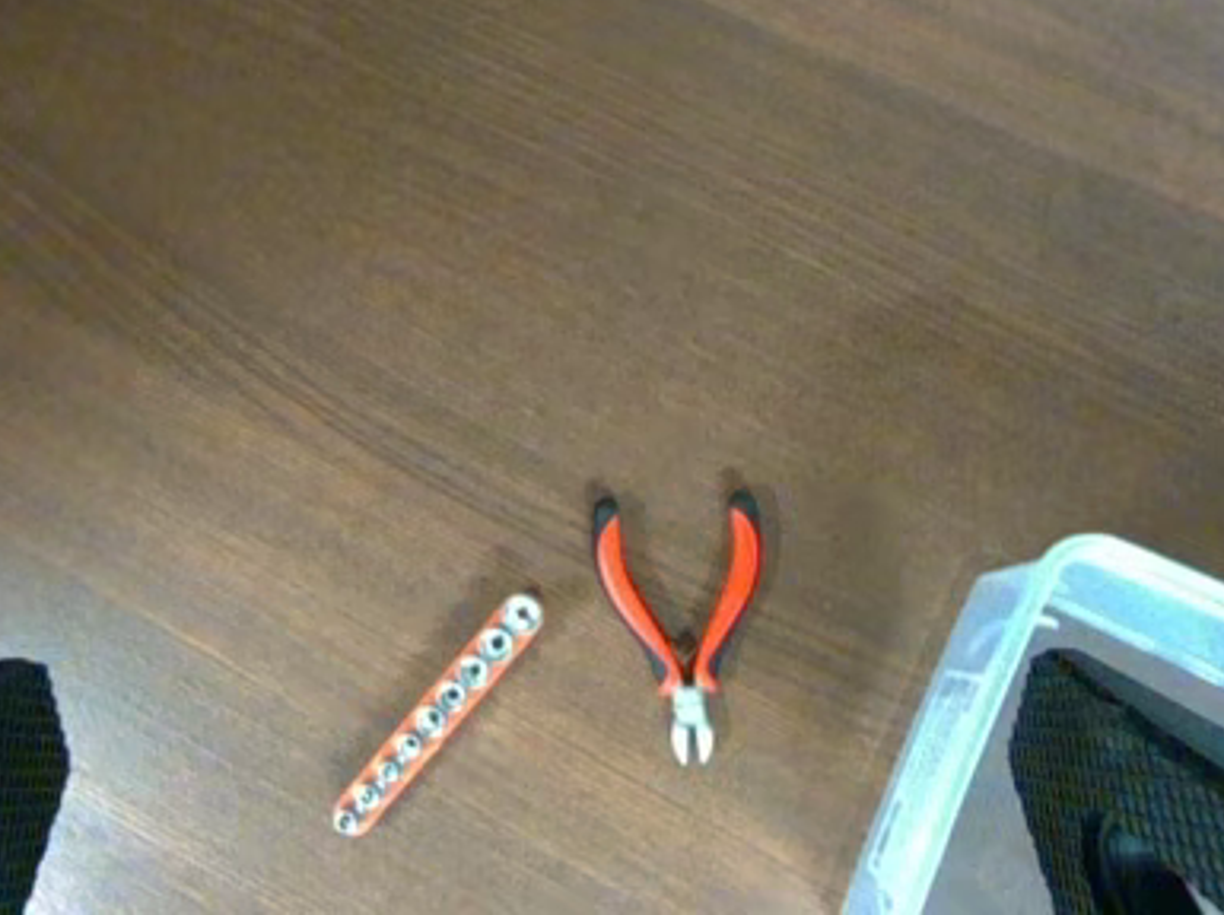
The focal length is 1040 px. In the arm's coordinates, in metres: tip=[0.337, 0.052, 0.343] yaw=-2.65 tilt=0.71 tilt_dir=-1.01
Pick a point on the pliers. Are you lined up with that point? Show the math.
Pliers: pixel (681, 659)
Spot straight below the gripper: (587, 630)
Gap right in the picture ≈ 0.040 m
Gap up in the picture ≈ -0.011 m
Picture right, in the arm's axes = (cos(yaw), sin(yaw)) = (cos(-2.65), sin(-2.65)) = (-0.882, -0.472)
Picture up, in the arm's axes = (-sin(yaw), cos(yaw)) = (0.472, -0.882)
Move = gap right × picture right + gap up × picture up = 0.040 × (-0.882, -0.472) + (-0.011) × (0.472, -0.882) = (-0.040, -0.009) m
Goal = tip + move = (0.337, 0.052) + (-0.040, -0.009) = (0.297, 0.043) m
Length of the move = √((-0.040)² + (-0.009)²) = 0.041 m
Lined up (within 0.02 m)? 0.041 ≥ 0.02, so no
